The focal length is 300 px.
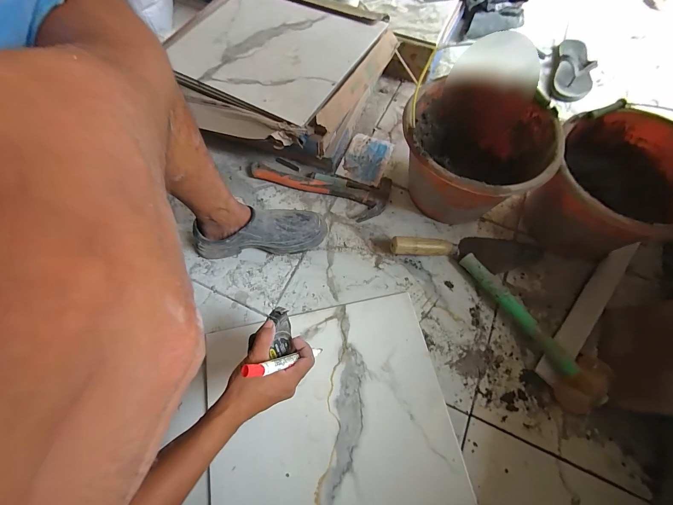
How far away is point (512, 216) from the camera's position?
72.0 cm

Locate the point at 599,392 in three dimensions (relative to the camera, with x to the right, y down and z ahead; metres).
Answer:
(0.411, 0.219, 0.471)

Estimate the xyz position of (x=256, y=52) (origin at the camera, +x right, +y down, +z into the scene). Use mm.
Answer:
(-185, -466, 700)

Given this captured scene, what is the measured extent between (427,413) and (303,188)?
523 millimetres

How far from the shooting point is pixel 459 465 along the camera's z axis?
484 millimetres

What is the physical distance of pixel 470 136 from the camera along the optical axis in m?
0.704

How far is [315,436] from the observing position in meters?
0.499

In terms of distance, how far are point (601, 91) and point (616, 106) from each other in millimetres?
490

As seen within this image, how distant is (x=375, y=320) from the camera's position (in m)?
0.581

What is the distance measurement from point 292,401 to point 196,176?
40.5cm

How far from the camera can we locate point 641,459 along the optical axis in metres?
0.505

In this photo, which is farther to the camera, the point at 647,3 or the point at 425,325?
the point at 647,3

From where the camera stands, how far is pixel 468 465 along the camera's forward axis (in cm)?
49.6

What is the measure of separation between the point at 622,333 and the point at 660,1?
1.384m

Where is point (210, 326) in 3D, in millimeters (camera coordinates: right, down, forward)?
(-243, 143, 577)

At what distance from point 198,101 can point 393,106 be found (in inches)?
19.84

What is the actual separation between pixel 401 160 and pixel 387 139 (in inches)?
2.90

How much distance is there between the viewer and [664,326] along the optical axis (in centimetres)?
48.4

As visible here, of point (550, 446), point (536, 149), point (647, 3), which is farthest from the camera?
point (647, 3)

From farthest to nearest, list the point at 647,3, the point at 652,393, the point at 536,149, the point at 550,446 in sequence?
the point at 647,3 → the point at 536,149 → the point at 550,446 → the point at 652,393

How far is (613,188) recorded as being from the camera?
613mm

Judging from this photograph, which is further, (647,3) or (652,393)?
(647,3)

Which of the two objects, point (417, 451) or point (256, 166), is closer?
point (417, 451)
